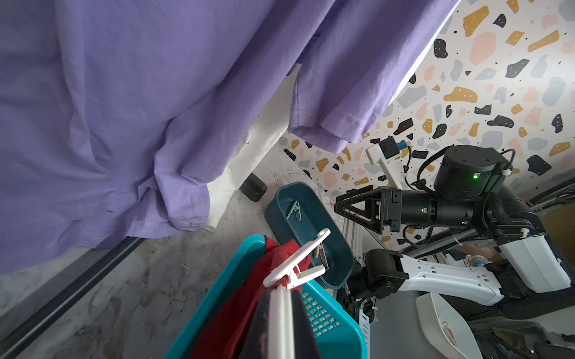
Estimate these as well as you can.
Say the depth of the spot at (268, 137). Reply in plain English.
34.2 cm.
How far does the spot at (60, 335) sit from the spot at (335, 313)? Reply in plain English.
Best guess: 34.8 cm.
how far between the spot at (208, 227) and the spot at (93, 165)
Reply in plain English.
Straight line: 18.4 cm.
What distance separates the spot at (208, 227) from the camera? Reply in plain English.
The spot at (208, 227) sits about 37.0 cm away.
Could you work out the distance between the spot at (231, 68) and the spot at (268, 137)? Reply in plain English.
My estimate is 11.9 cm.
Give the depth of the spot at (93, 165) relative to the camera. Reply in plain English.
Estimated at 23.5 cm.
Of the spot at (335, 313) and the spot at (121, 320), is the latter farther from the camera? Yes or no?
no
